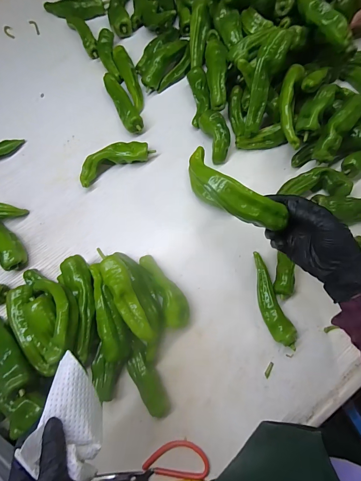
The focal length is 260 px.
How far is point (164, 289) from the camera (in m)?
0.435
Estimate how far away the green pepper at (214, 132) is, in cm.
51.7
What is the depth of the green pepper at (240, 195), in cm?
32.3
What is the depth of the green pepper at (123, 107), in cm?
56.3
